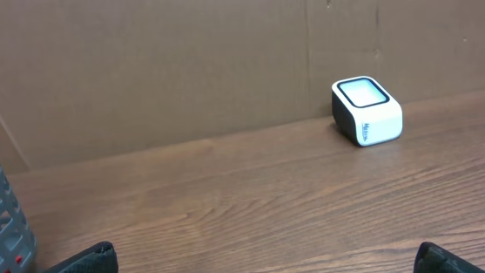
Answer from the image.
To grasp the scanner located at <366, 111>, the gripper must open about 0.12 m.
